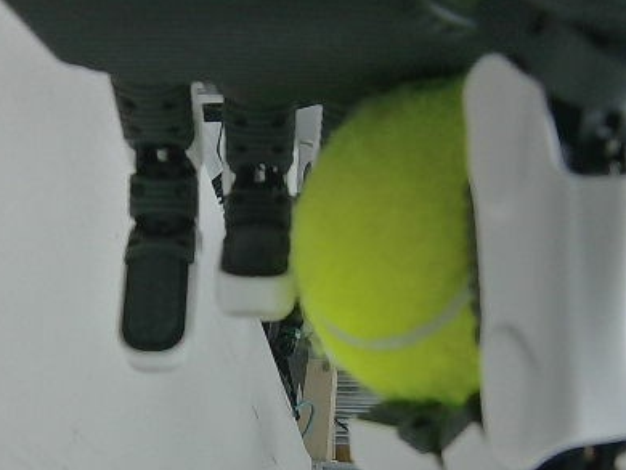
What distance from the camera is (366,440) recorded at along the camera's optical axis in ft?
0.403

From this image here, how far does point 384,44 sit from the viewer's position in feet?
0.307

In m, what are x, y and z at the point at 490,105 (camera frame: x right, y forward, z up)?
(0.020, 0.085, 0.014)

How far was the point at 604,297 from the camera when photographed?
8.6cm

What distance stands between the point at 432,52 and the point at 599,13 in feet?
0.091

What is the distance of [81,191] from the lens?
1.593 feet

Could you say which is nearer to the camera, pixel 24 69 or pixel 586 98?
pixel 586 98

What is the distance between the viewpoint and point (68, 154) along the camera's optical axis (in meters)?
0.470

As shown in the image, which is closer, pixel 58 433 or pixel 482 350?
pixel 482 350

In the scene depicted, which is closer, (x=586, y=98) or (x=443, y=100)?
(x=586, y=98)

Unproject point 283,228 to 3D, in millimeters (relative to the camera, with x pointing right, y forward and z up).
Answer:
(-8, 198, 2)

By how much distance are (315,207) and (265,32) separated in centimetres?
3.7

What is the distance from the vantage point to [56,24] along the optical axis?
0.090 m

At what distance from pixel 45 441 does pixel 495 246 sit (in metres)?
0.413

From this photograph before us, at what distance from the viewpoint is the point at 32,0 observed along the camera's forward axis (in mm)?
86

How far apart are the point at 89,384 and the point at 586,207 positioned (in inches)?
18.21

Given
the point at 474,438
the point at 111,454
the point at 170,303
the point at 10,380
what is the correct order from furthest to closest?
the point at 111,454 → the point at 10,380 → the point at 170,303 → the point at 474,438

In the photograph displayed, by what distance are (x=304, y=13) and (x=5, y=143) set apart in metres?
0.359

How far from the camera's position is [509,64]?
82 mm

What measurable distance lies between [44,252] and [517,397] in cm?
39.6

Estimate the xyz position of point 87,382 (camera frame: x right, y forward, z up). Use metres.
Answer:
(-0.154, 0.491, -0.100)

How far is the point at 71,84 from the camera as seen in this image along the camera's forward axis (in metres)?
0.474

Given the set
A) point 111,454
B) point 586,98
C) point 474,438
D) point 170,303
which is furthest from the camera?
point 111,454
